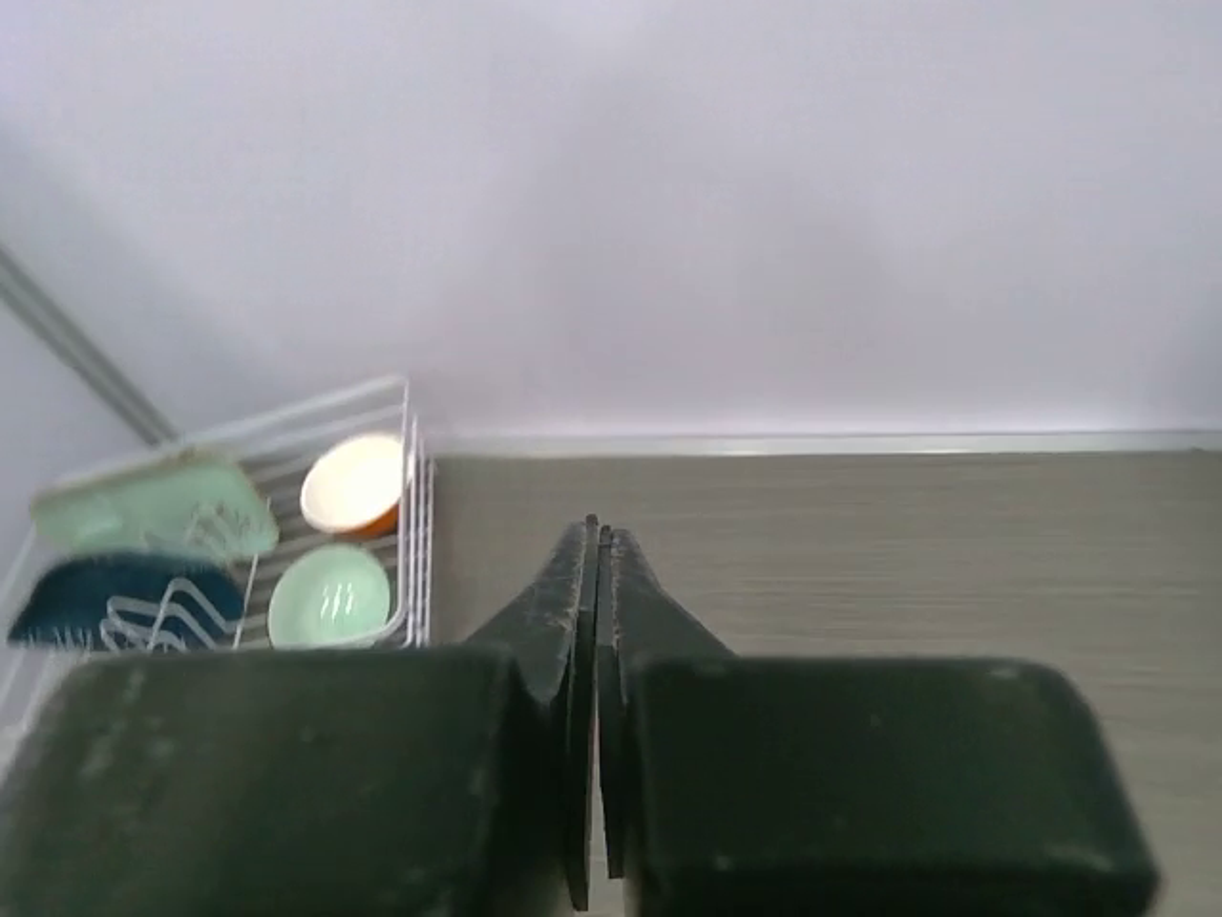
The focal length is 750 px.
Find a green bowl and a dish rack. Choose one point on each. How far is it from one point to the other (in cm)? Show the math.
Green bowl: pixel (333, 593), depth: about 65.7 cm
Dish rack: pixel (273, 447), depth: about 80.9 cm
Offset in the image plane: about 17.8 cm
Depth offset = 80.9 - 65.7 = 15.2 cm
Straight-line distance = sqrt(offset in the image plane^2 + depth offset^2) = sqrt(17.8^2 + 15.2^2) = 23.4 cm
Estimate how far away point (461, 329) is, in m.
0.737
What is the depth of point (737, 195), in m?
0.582
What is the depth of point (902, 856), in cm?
2.9
